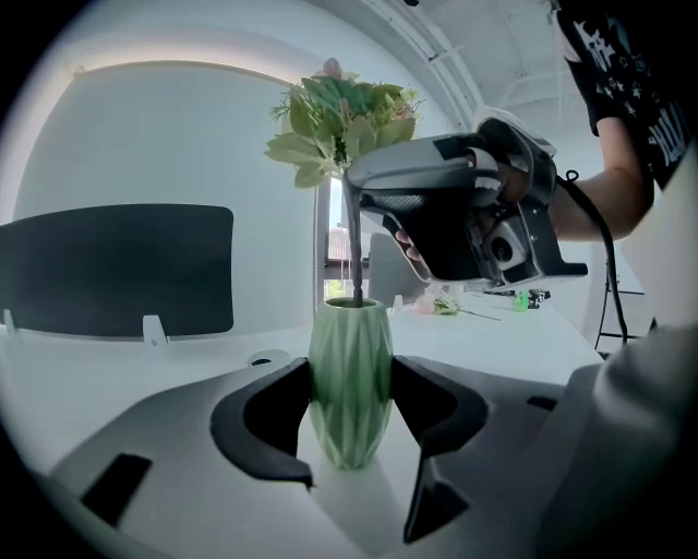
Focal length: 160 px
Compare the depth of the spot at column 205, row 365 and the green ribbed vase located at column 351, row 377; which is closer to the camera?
The green ribbed vase located at column 351, row 377.

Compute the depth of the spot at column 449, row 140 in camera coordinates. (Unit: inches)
2.9 inches.

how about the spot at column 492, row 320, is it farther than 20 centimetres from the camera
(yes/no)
Yes.

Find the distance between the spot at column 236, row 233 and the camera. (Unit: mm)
399 millimetres.

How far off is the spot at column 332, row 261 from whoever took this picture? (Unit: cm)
75.3 centimetres.

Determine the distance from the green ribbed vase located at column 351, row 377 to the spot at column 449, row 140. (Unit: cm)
14.5 centimetres.

